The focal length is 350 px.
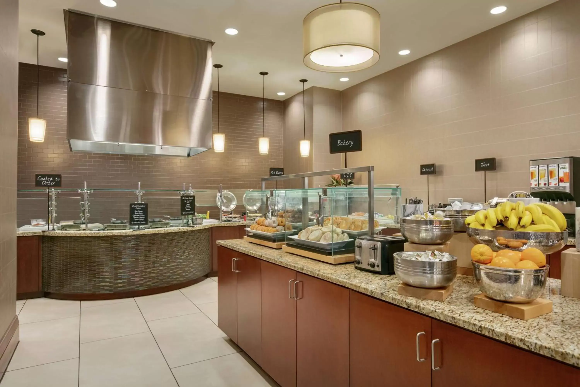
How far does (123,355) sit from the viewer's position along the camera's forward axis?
290 centimetres

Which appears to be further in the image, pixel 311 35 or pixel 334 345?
pixel 311 35

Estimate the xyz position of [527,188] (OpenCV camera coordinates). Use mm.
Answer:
(3331, -69, 4879)

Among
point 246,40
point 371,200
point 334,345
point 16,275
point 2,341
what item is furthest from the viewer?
point 246,40

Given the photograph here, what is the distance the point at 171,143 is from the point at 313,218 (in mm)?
3342

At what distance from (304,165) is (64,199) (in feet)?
15.8

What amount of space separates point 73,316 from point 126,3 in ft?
12.6

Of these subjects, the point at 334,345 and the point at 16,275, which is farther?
the point at 16,275

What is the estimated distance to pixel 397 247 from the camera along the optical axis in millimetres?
1941

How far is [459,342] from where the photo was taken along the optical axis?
1.23m

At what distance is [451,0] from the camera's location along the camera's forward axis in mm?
4496

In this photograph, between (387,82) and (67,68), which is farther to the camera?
(387,82)

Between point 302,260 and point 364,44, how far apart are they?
1438 millimetres

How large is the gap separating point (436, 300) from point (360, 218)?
3.23 ft

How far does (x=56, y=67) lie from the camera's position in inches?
256

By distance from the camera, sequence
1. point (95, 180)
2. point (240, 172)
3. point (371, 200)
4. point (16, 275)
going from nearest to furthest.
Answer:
point (371, 200) → point (16, 275) → point (95, 180) → point (240, 172)

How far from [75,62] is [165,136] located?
1.42m

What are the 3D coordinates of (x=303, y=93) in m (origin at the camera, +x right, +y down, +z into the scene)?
(0.32, -2.31, 8.10)

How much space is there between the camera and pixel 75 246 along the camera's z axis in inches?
175

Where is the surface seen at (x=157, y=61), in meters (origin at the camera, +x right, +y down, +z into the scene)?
(-1.93, -1.92, 5.08)

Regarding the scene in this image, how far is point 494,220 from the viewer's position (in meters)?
1.60

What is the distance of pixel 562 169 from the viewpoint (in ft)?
12.9

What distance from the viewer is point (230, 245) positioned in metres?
3.11
